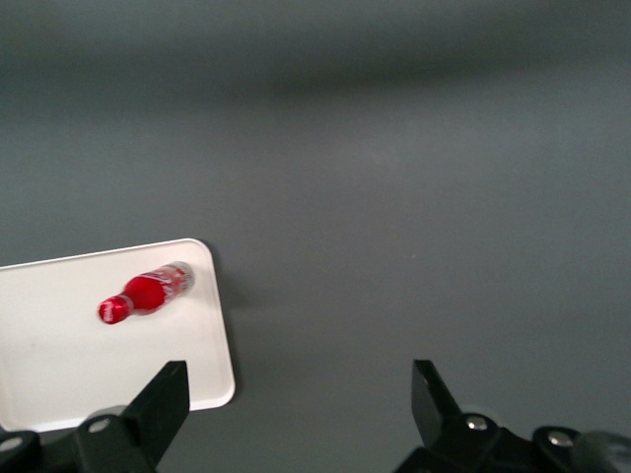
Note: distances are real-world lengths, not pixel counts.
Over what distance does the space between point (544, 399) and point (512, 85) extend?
1.614 feet

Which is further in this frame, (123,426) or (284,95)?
(284,95)

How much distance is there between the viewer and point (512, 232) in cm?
57.8

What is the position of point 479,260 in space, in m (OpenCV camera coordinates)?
(0.245, 0.036, 0.581)

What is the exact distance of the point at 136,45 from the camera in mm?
559

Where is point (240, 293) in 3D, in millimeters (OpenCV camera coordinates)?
(-123, 87, 586)

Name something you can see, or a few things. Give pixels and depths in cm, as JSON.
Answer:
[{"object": "coke bottle", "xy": [148, 292], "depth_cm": 46.0}, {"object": "tray", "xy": [59, 355], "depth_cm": 59.4}]

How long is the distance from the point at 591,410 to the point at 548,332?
147 millimetres

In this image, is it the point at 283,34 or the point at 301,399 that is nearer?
the point at 283,34

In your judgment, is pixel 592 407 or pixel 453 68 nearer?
pixel 453 68

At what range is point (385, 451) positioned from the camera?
60.4cm

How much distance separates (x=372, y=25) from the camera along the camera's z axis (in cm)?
55.6

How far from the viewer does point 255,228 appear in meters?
0.579

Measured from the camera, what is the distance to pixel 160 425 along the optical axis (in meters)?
0.119

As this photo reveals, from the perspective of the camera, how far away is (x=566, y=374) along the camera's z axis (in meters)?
0.595

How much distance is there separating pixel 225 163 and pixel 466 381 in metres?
0.506

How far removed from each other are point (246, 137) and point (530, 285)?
490 millimetres

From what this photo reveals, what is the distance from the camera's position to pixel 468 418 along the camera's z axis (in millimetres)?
95
